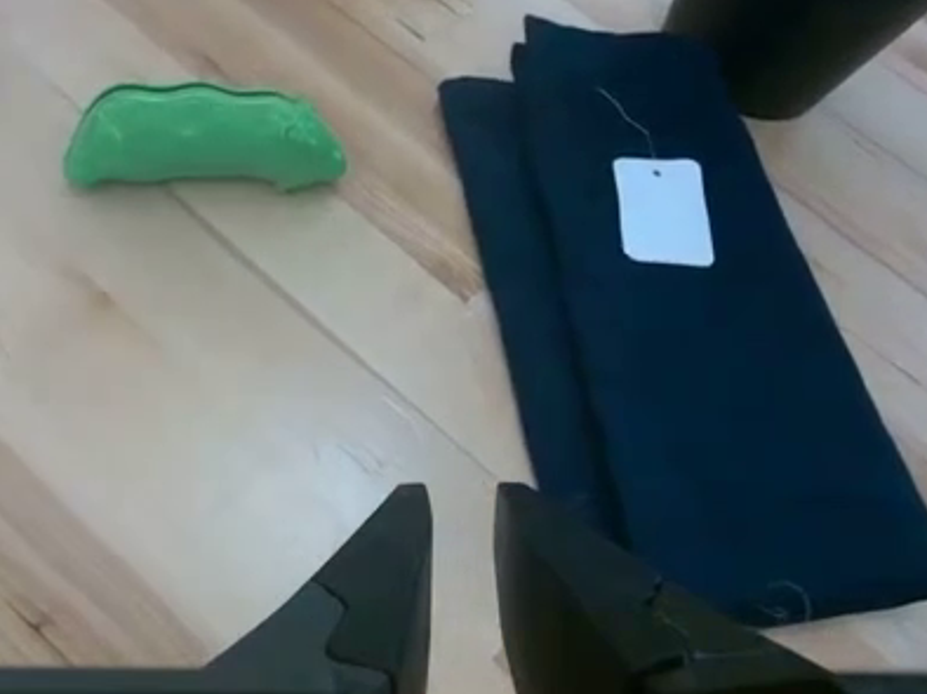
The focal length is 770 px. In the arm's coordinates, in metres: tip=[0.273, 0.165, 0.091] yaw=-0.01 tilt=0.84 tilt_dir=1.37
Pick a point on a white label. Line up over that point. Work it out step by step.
White label: pixel (662, 198)
Going straight down, the gripper lands at: (343, 631)
Offset right in the picture ~ 0.120 m
Offset up in the picture ~ 0.165 m
Picture right, in the arm's axes = (cos(yaw), sin(yaw)) = (cos(-0.01), sin(-0.01)) = (1.000, -0.010)
Picture up, in the arm's axes = (-sin(yaw), cos(yaw)) = (0.010, 1.000)
Move = offset right * picture right + offset up * picture up = 0.120 * (1.000, -0.010) + 0.165 * (0.010, 1.000) = (0.122, 0.164) m
Target = tip + move = (0.273, 0.165) + (0.122, 0.164) = (0.395, 0.329) m
Distance to move = sqrt(0.122**2 + 0.164**2) = 0.204 m
Lined up to begin with (within 0.02 m)? 0.204 >= 0.02, so no
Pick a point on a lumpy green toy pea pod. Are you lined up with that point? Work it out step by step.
Lumpy green toy pea pod: pixel (196, 130)
Going straight down, the gripper lands at: (343, 631)
Offset right in the picture ~ -0.056 m
Offset up in the picture ~ 0.153 m
Picture right, in the arm's axes = (cos(yaw), sin(yaw)) = (cos(-0.01), sin(-0.01)) = (1.000, -0.010)
Picture up, in the arm's axes = (-sin(yaw), cos(yaw)) = (0.010, 1.000)
Move = offset right * picture right + offset up * picture up = -0.056 * (1.000, -0.010) + 0.153 * (0.010, 1.000) = (-0.054, 0.154) m
Target = tip + move = (0.273, 0.165) + (-0.054, 0.154) = (0.219, 0.319) m
Distance to move = sqrt((-0.054)**2 + 0.154**2) = 0.163 m
Lined up (within 0.02 m)? 0.163 >= 0.02, so no
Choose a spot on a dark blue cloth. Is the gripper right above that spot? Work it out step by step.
Dark blue cloth: pixel (709, 438)
Going straight down, the gripper lands at: (343, 631)
Offset right in the picture ~ 0.118 m
Offset up in the picture ~ 0.063 m
Picture right, in the arm's axes = (cos(yaw), sin(yaw)) = (cos(-0.01), sin(-0.01)) = (1.000, -0.010)
Picture up, in the arm's axes = (-sin(yaw), cos(yaw)) = (0.010, 1.000)
Move = offset right * picture right + offset up * picture up = 0.118 * (1.000, -0.010) + 0.063 * (0.010, 1.000) = (0.119, 0.062) m
Target = tip + move = (0.273, 0.165) + (0.119, 0.062) = (0.392, 0.227) m
Distance to move = sqrt(0.119**2 + 0.062**2) = 0.134 m
Lined up (within 0.02 m)? 0.134 >= 0.02, so no
